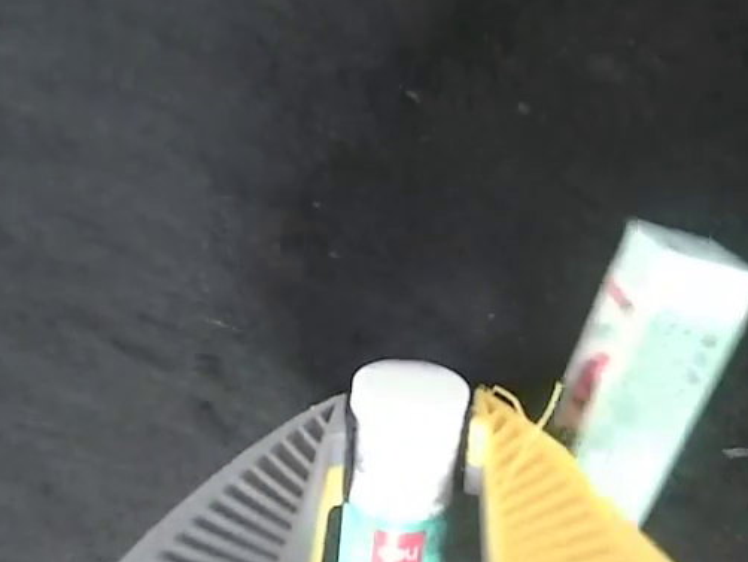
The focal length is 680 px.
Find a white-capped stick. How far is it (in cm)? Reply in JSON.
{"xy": [394, 544], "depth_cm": 11.4}
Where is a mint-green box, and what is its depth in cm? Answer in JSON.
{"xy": [659, 365], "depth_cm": 10.7}
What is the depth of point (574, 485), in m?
0.101
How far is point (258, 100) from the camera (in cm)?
10.6
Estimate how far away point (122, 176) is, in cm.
11.1
